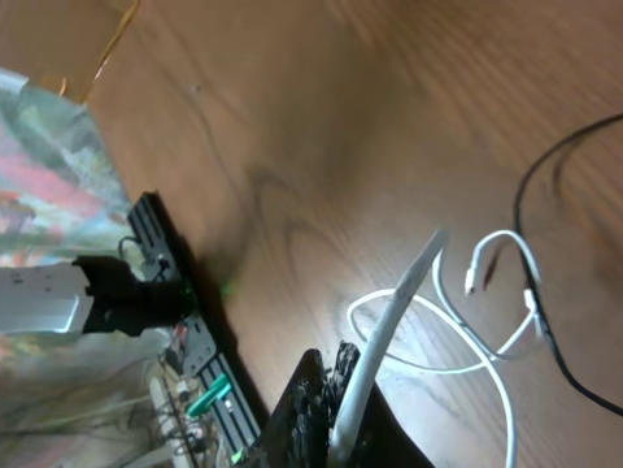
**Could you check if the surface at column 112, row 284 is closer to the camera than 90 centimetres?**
yes

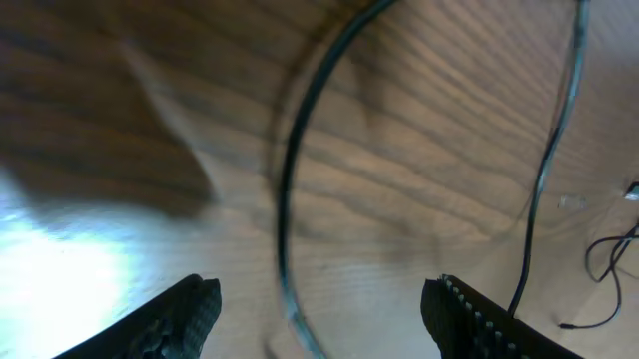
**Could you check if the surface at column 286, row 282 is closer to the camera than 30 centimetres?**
yes

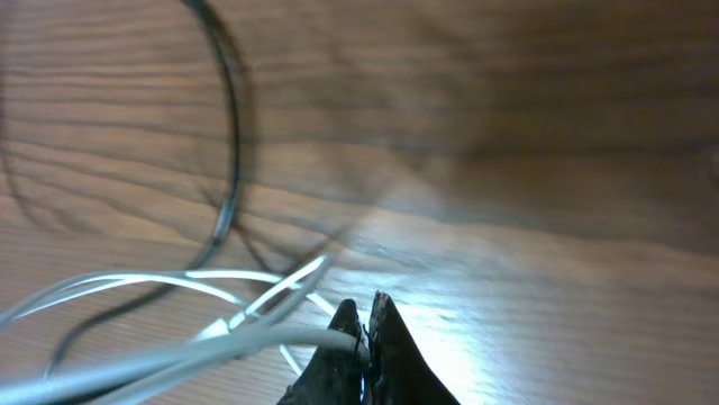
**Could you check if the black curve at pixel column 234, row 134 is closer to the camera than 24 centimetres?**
yes

